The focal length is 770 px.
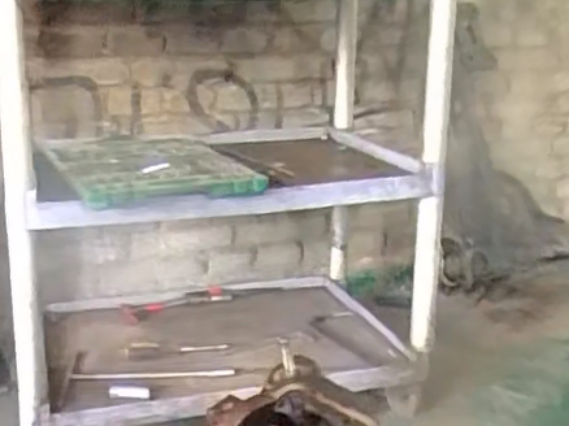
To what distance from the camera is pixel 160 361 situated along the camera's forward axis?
128.0 cm

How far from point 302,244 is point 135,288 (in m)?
0.392

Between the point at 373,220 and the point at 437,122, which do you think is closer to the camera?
the point at 437,122

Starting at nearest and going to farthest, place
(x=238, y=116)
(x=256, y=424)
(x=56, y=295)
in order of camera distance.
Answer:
(x=256, y=424) → (x=56, y=295) → (x=238, y=116)

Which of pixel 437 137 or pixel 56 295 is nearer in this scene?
pixel 437 137

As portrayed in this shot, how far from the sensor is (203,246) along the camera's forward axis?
1.667 meters

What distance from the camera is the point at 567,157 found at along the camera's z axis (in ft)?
6.752

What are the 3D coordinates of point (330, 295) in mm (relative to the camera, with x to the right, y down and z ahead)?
(91, 165, 1555)

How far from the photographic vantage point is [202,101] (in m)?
1.556

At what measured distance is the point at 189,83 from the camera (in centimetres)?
152.6

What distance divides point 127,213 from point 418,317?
541 millimetres

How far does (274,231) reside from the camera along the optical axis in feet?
5.662

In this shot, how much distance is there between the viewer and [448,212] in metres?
1.610

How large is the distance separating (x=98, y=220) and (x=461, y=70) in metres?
1.039

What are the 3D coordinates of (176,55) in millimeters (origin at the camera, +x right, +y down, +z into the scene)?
(-210, -306, 1463)

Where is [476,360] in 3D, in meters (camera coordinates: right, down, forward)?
(0.377, 0.290, 1.558)

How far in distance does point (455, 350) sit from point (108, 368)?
71.2 cm

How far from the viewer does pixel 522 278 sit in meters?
1.764

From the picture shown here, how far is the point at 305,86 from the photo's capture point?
5.460 feet

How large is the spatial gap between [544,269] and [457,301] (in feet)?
0.926

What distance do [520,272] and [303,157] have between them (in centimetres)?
59.5

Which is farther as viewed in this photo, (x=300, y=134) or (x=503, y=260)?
(x=503, y=260)

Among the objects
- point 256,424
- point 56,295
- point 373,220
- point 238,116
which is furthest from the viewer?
point 373,220
